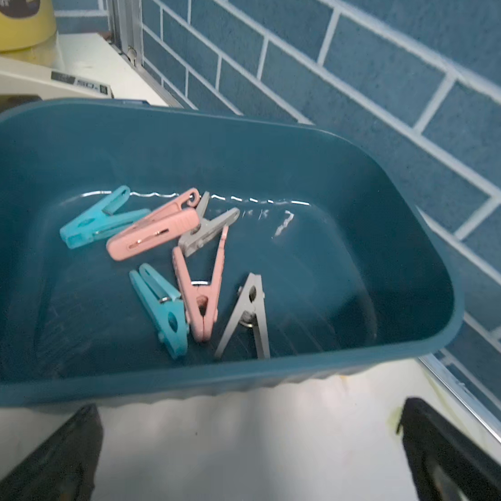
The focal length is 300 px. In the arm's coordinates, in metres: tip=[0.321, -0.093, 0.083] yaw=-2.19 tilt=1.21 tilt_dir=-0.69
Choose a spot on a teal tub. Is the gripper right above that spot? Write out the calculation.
Teal tub: at (4, 203)
Going straight down, the gripper lands at: (219, 456)
Offset right in the image: about -0.123 m
Offset up in the image: about 0.092 m
Image right, in the arm's axes = (cos(yaw), sin(yaw)) = (cos(-2.19), sin(-2.19)) = (-0.580, -0.814)
Image up, in the arm's axes = (-sin(yaw), cos(yaw)) = (0.814, -0.580)
Move = offset right * image right + offset up * image up = -0.123 * (-0.580, -0.814) + 0.092 * (0.814, -0.580) = (0.146, 0.047) m
New position = tip + move = (0.321, -0.093) + (0.146, 0.047) = (0.467, -0.046) m
Length of the move = sqrt(0.146^2 + 0.047^2) = 0.153 m
Lined up (within 0.02 m)? 0.153 >= 0.02, so no
